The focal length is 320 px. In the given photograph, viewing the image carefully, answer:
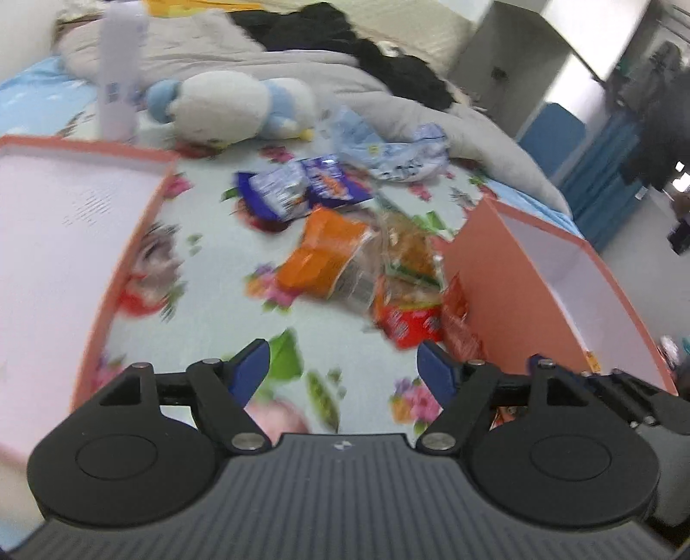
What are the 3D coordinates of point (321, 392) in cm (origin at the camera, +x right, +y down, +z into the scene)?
(-1.8, 9.8, 24.5)

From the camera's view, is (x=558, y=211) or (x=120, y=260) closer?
(x=120, y=260)

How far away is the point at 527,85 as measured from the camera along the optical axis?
1.559 metres

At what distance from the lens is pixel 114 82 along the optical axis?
0.793 feet

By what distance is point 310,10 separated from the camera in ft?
2.884

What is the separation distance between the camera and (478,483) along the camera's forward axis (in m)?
0.046

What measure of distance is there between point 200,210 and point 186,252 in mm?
65

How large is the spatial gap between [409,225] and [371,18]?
1685mm

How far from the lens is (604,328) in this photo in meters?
0.415

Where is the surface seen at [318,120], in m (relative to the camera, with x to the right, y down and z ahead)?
(-0.041, -0.244, 0.482)

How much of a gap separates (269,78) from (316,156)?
0.168m

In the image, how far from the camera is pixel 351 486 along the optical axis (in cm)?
4.8

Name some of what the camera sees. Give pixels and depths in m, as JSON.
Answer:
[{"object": "orange packet", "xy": [324, 259], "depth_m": 0.302}]

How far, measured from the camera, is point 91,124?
0.349 m

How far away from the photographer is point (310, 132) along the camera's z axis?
464 mm

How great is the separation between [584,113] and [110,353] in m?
2.536

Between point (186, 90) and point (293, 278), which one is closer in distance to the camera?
point (293, 278)

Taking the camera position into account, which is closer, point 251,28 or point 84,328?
point 84,328
